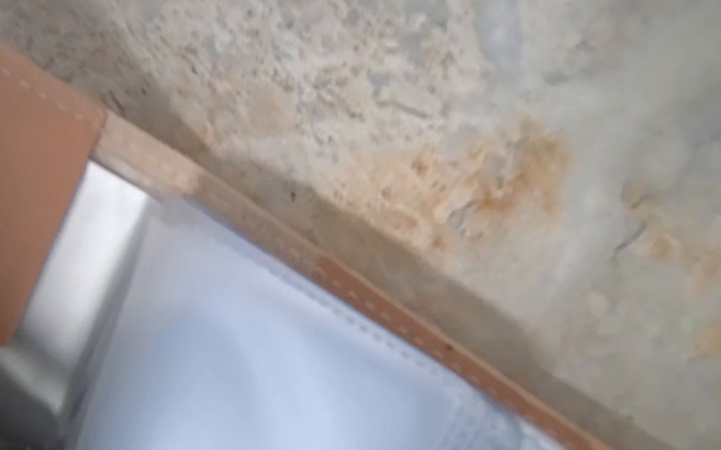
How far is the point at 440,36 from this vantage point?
0.103 meters

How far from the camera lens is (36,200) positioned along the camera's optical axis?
105mm

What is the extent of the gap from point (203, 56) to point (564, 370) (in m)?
0.077

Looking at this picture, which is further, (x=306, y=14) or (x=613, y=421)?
(x=306, y=14)

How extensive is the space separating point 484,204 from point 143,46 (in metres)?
0.067

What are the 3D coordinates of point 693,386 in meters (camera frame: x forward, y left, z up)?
(0.085, -0.044, -0.021)

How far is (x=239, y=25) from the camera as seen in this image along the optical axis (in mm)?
113

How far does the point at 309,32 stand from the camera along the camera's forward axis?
109 millimetres

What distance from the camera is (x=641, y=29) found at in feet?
0.313

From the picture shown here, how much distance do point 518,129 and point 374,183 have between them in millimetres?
22

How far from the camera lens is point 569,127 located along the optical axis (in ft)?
0.313

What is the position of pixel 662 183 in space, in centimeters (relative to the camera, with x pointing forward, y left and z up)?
(9.1, -4.0, 0.4)

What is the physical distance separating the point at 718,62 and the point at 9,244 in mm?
109

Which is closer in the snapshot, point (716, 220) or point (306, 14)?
point (716, 220)

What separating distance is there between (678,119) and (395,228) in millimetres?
39

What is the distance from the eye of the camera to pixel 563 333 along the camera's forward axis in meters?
0.090

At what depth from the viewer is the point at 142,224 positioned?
0.104 metres

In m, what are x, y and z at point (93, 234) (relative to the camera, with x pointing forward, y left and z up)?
(0.104, 0.046, -0.002)

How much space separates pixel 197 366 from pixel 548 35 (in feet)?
0.222

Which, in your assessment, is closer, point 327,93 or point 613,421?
point 613,421

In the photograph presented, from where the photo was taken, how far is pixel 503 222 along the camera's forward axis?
95mm
